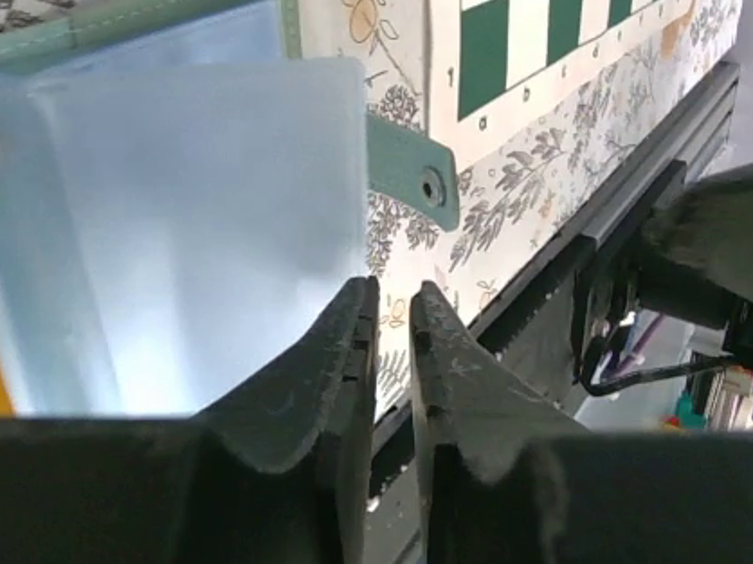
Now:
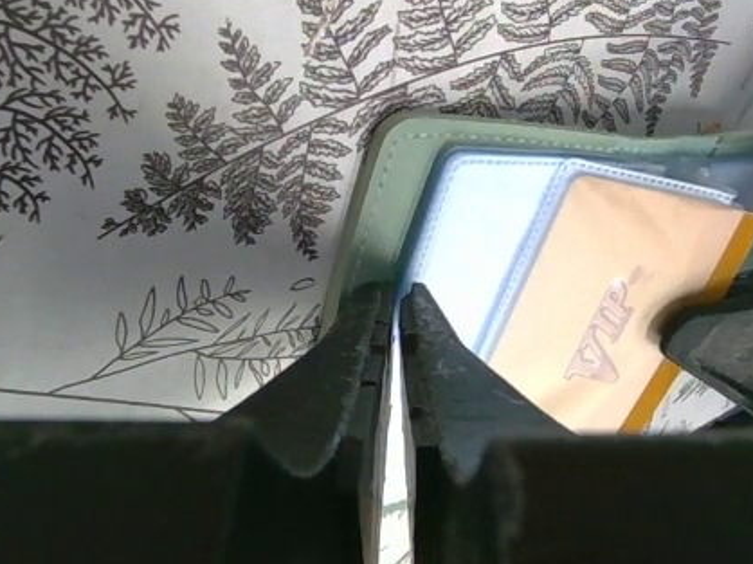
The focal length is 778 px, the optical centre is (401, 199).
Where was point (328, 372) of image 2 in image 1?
on the gripper
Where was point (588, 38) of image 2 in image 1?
out of view
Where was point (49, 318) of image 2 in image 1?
out of view
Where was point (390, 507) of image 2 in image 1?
out of view
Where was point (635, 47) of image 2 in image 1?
out of view
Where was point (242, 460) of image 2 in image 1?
on the gripper
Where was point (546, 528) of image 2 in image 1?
on the gripper
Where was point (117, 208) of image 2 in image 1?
out of view
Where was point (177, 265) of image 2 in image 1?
out of view
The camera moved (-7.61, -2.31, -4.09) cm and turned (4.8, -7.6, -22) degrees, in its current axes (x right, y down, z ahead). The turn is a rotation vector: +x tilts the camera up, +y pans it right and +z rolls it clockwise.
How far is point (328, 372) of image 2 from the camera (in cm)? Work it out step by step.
In image 1: it moves with the camera, so can't triangulate
Depth by eye ≈ 9.6 cm
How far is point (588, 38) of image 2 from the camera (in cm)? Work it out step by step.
In image 1: out of view, so can't triangulate
Depth by eye ≈ 15.9 cm
